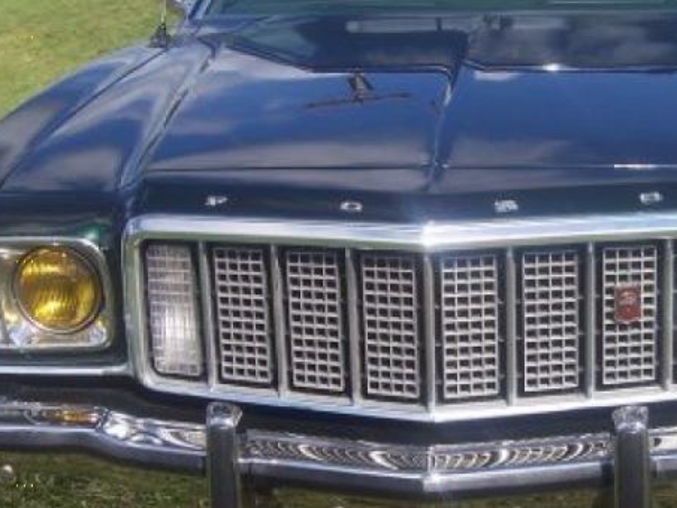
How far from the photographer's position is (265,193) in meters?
2.66

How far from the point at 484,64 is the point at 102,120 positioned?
84 cm

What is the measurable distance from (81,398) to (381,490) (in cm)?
67

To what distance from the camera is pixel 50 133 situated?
123 inches

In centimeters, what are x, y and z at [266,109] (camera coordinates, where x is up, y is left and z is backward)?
(30, 15, -304)

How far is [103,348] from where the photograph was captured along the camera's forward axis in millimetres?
2834

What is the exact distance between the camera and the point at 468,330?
8.50 ft

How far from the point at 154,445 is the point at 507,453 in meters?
0.65

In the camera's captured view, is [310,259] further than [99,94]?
No

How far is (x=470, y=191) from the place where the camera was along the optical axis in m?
2.57

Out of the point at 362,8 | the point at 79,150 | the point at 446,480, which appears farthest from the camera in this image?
the point at 362,8

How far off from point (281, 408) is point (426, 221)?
0.47 m

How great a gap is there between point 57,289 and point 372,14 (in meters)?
1.43

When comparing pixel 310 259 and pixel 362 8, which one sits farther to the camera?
pixel 362 8

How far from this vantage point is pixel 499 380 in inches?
103

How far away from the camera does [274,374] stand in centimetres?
273

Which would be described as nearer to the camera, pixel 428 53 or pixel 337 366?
pixel 337 366

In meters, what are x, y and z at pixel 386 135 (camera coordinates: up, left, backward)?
(0.23, -0.09, -2.79)

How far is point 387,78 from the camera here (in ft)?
10.3

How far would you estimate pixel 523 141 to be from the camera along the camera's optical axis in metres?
2.72

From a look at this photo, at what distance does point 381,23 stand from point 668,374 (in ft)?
4.88

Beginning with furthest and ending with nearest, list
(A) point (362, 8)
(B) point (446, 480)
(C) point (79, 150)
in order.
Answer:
(A) point (362, 8), (C) point (79, 150), (B) point (446, 480)

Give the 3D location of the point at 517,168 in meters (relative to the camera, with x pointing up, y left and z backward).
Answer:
(0.16, -0.32, -2.62)
